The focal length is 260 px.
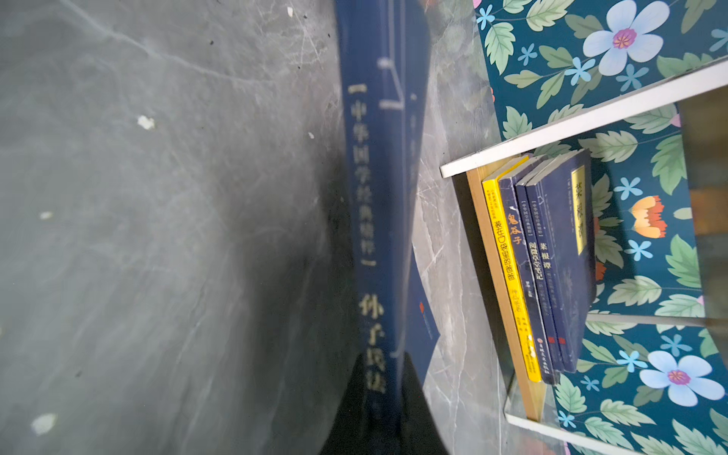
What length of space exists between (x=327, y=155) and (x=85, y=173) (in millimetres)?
101

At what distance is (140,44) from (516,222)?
0.27 metres

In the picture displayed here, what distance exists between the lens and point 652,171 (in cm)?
38.2

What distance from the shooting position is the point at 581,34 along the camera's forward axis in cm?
39.7

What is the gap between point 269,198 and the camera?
12.7cm

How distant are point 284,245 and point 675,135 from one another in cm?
53.6

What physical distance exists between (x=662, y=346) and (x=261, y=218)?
0.63m

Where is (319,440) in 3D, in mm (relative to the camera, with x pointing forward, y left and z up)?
(130, 31, -105)

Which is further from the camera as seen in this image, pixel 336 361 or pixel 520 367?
pixel 520 367

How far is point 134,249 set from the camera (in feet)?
0.29

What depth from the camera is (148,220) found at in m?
0.09

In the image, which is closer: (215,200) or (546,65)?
(215,200)

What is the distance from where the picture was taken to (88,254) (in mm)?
81

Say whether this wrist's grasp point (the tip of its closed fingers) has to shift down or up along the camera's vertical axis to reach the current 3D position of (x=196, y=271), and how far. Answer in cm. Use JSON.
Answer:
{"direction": "up", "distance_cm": 3.1}

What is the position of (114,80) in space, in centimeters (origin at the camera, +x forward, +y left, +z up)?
(9.0, 9.4, 4.6)

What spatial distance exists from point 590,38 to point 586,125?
1.090ft

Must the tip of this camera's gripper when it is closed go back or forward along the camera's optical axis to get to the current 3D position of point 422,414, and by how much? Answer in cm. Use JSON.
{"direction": "back", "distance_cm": 2.9}

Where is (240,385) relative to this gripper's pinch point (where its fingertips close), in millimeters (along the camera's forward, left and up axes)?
(12, 58, -15)

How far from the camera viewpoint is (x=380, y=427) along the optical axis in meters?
0.07

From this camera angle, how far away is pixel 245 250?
0.12 meters

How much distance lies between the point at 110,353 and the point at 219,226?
0.05m

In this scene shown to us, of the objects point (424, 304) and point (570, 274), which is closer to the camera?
point (424, 304)

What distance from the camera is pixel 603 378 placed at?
47.5cm

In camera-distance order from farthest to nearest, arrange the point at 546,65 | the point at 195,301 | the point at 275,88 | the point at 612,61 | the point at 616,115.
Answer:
the point at 546,65 > the point at 612,61 > the point at 616,115 > the point at 275,88 > the point at 195,301

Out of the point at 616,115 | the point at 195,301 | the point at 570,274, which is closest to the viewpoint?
the point at 195,301

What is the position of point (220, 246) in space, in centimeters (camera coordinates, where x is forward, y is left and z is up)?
(10.8, 6.8, -1.1)

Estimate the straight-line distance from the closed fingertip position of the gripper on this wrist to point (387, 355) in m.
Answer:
0.04
